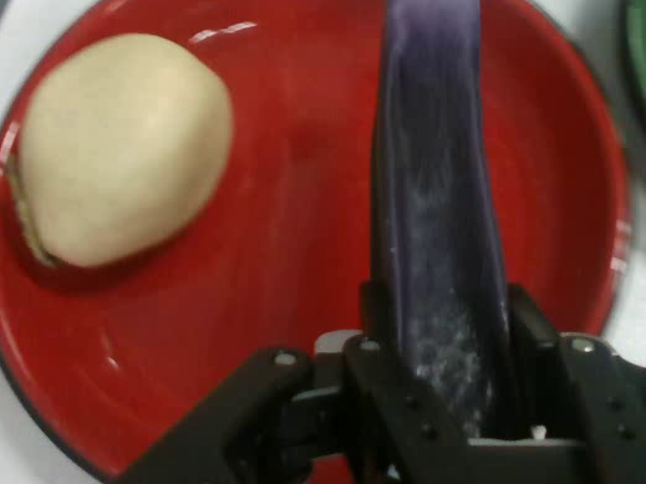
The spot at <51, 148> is 6.1cm above the work surface.
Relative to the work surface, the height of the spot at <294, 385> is 16.4cm.
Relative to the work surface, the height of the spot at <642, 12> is 2.7cm.
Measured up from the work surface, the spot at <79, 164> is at 6.2cm.
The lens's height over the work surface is 29.3cm.
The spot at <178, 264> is 0.0cm above the work surface.
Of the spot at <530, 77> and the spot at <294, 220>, the spot at <294, 220> is lower.
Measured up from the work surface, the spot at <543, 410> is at 14.4cm.
